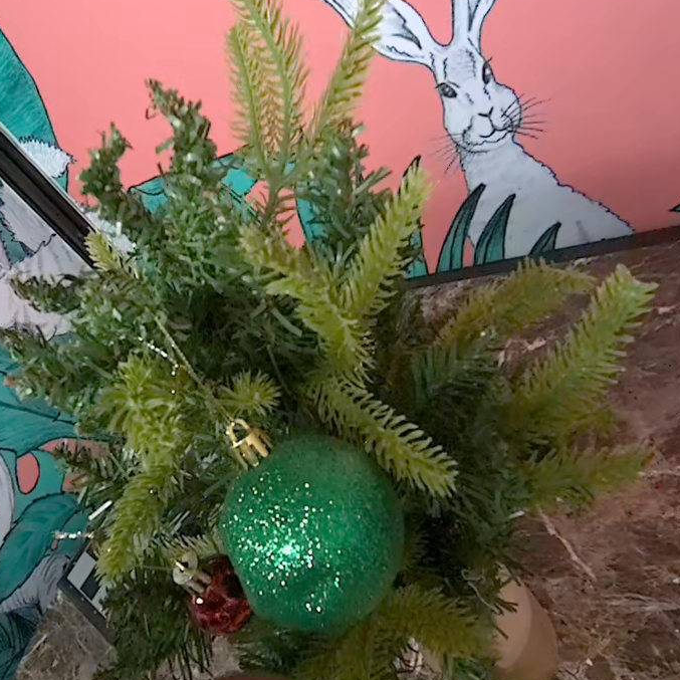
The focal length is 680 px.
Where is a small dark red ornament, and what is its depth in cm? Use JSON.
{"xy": [220, 608], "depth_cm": 23.8}
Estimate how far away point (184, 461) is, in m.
0.223
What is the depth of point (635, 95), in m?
0.496
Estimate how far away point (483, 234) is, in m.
0.644
